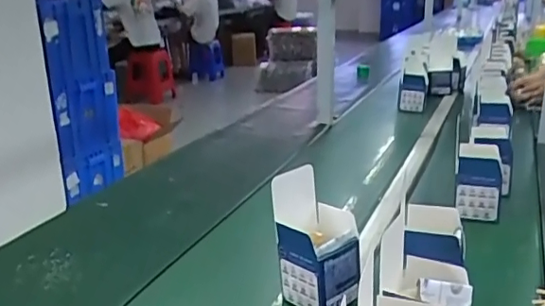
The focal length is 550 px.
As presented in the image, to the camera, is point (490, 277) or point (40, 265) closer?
point (40, 265)

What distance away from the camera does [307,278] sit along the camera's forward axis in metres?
0.718

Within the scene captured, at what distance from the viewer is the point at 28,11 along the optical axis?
2.059m

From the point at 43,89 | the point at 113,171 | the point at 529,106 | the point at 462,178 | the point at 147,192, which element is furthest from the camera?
the point at 113,171

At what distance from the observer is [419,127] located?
71.81 inches

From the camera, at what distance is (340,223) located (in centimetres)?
78.6

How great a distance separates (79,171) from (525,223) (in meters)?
1.921

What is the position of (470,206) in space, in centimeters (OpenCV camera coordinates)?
(36.5, 9.9, 100.9)

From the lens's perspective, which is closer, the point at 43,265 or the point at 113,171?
the point at 43,265

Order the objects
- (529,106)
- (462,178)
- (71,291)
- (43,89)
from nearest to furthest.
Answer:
1. (71,291)
2. (462,178)
3. (529,106)
4. (43,89)

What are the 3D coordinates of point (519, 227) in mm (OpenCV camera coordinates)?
(510, 153, 1128)

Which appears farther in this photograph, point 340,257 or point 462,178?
point 462,178

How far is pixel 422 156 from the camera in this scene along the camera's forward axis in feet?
4.874

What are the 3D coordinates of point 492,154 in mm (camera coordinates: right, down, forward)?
(420, 3, 1045)

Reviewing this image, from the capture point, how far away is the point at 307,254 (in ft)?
2.307

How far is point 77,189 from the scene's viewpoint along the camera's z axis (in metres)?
2.446

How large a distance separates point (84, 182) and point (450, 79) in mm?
1630

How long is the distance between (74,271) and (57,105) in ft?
5.173

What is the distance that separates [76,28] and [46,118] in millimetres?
388

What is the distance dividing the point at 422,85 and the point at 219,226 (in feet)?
3.511

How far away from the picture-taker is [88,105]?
7.812ft

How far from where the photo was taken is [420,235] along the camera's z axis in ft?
2.264

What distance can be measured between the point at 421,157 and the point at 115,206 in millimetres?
822
